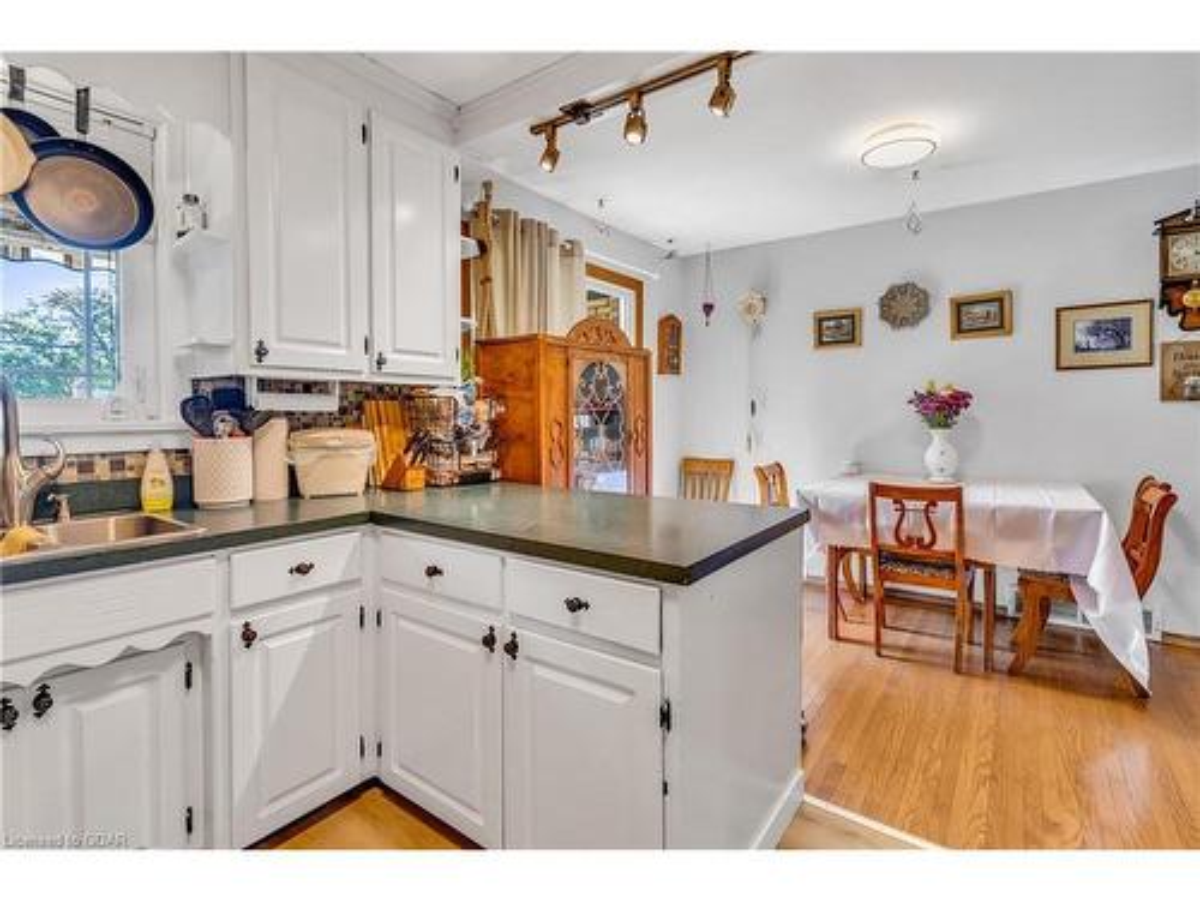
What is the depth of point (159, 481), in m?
1.787
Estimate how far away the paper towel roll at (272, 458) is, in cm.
199.2
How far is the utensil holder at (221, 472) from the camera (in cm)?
184.5
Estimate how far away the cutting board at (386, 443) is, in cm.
235.7
